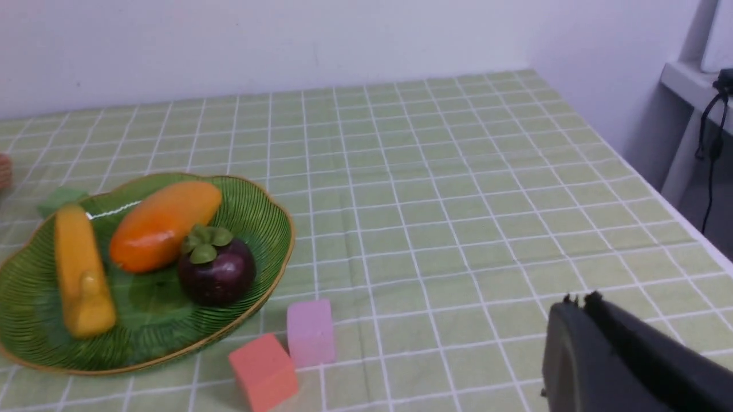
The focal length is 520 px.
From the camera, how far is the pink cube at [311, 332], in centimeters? It's roughly 39.7 cm from the lens.
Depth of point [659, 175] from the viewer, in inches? It's about 40.8 in away.
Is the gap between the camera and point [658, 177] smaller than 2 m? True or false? true
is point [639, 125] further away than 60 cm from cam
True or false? true
